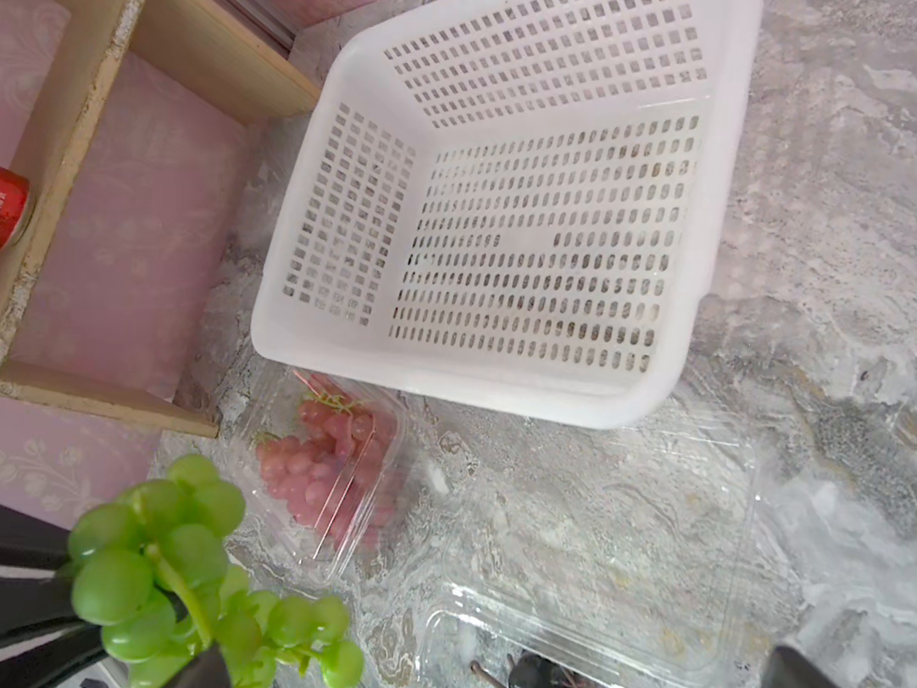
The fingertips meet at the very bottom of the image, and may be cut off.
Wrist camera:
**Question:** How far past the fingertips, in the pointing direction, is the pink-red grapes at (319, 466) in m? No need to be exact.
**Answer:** approximately 0.30 m

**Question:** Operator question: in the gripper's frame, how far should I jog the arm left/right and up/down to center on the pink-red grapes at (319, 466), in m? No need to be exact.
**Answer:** 0.13 m left / 0.18 m down

